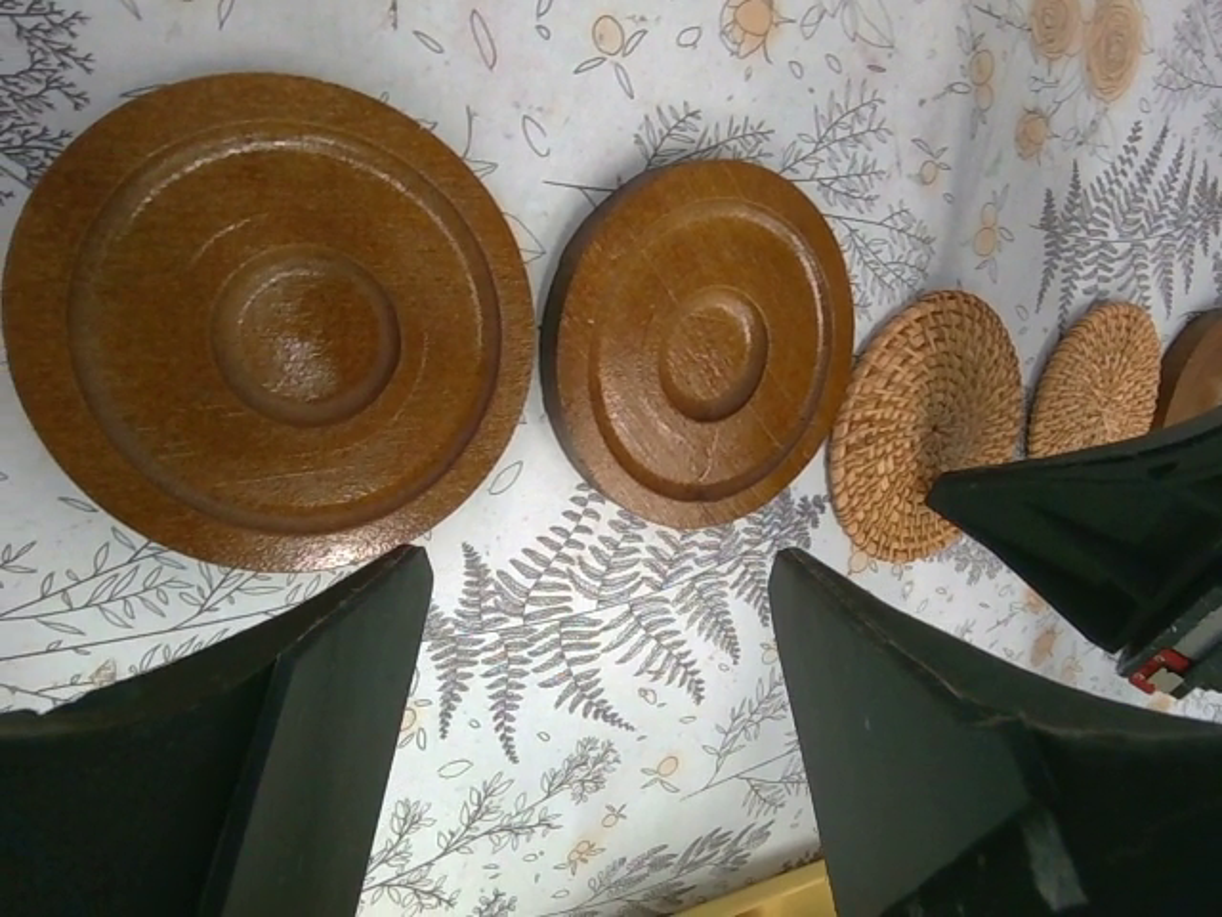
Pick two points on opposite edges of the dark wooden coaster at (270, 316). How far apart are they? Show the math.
Actual span ~ 10.5 cm
Edges: (268, 75), (268, 568)
Span in the image = 568 - 75 = 493 px
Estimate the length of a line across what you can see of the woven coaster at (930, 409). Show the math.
Actual span ~ 10.6 cm
Edges: (882, 559), (973, 297)
Span in the image = sqrt((973 - 882)**2 + (559 - 297)**2) = 277 px
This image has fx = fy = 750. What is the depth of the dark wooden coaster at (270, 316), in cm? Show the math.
Distance = focal length * actual span / span in the image = 750 * 10.5 / 493 = 16.0 cm
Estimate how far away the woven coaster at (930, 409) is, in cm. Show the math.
Distance = focal length * actual span / span in the image = 750 * 10.6 / 277 = 28.7 cm
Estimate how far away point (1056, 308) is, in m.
0.316
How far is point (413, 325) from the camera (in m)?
0.177
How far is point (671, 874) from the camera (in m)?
0.284
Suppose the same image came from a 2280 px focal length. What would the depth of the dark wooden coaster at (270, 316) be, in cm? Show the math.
Distance = focal length * actual span / span in the image = 2280 * 10.5 / 493 = 48.6 cm
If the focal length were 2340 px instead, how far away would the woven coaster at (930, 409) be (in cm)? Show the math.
Distance = focal length * actual span / span in the image = 2340 * 10.6 / 277 = 89.5 cm
